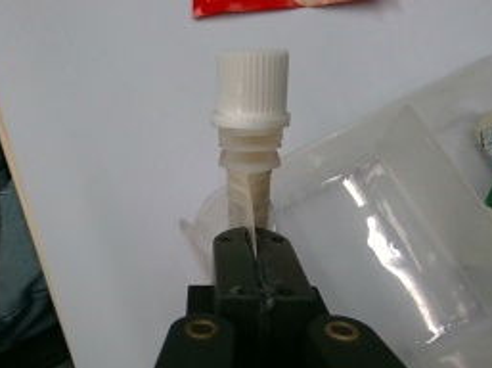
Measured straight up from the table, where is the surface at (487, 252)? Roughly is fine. around 4 cm
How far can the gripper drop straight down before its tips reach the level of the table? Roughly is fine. around 17 cm
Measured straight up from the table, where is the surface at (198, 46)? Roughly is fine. around 0 cm
